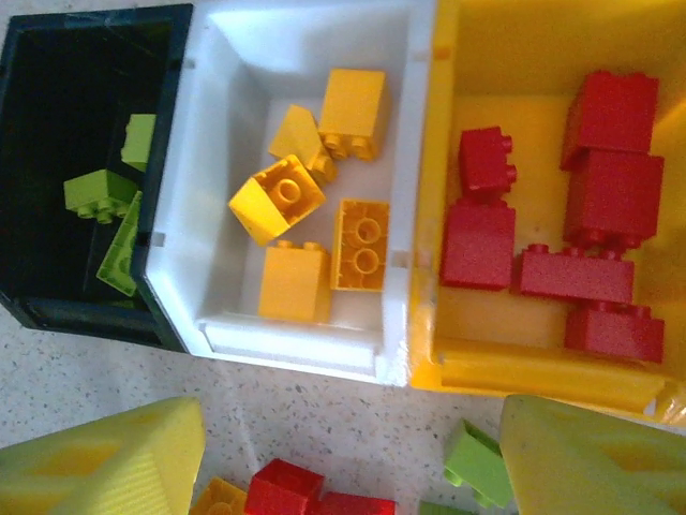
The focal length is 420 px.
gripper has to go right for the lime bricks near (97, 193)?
no

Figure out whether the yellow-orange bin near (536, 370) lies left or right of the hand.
right

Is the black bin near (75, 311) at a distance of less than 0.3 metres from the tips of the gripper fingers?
yes

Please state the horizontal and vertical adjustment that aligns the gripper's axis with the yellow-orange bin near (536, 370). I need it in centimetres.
8.2 centimetres right / 5.1 centimetres down

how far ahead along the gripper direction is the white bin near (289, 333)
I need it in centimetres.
10.4 centimetres

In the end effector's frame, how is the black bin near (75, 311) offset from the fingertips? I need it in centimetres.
15.9 centimetres left / 6.1 centimetres down / 13.6 centimetres forward

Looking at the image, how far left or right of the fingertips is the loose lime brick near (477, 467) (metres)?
0.060 metres right

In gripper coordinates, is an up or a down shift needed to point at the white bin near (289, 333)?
down

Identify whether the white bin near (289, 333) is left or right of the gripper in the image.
left

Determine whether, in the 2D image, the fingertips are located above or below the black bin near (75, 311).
below

